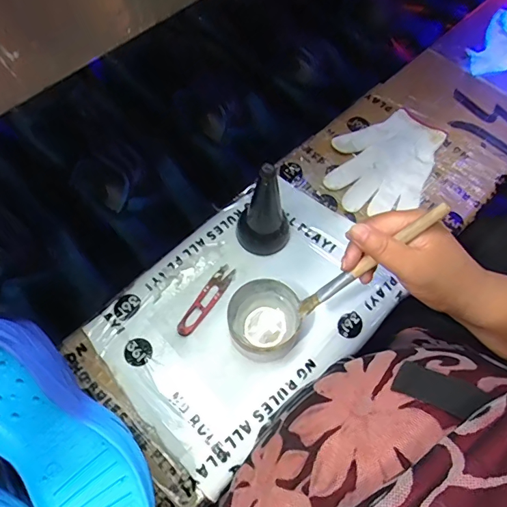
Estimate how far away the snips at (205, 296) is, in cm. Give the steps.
Edges: (229, 267), (180, 336)
True size across the line of sight ≈ 10.5 cm
Apparent size = sqrt((229 - 180)^2 + (336 - 267)^2) = 85 px
Focal length ≈ 430 px
Depth = focal length * true size / apparent size = 430 * 10.5 / 85 = 53.1 cm
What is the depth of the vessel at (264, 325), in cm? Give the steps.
Edges: (264, 278), (264, 361)
True size across the line of sight ≈ 9.6 cm
Apparent size = 361 - 278 = 83 px
Depth = focal length * true size / apparent size = 430 * 9.6 / 83 = 49.7 cm
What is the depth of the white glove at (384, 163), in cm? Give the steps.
Edges: (331, 140), (444, 140)
True size across the line of sight ≈ 16.9 cm
Apparent size = 444 - 331 = 113 px
Depth = focal length * true size / apparent size = 430 * 16.9 / 113 = 64.3 cm
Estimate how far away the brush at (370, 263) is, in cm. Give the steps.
Edges: (299, 312), (448, 205)
True size across the line of sight ≈ 15.5 cm
Apparent size = sqrt((448 - 299)^2 + (312 - 205)^2) = 183 px
Depth = focal length * true size / apparent size = 430 * 15.5 / 183 = 36.4 cm
